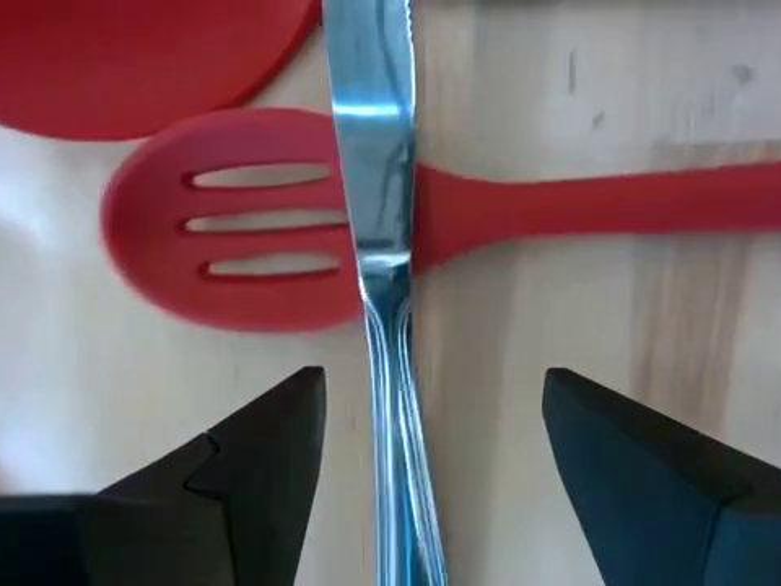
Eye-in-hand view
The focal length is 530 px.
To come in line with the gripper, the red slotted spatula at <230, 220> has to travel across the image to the right.
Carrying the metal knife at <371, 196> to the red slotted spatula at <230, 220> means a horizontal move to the left in the frame.
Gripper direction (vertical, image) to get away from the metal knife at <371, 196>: down.
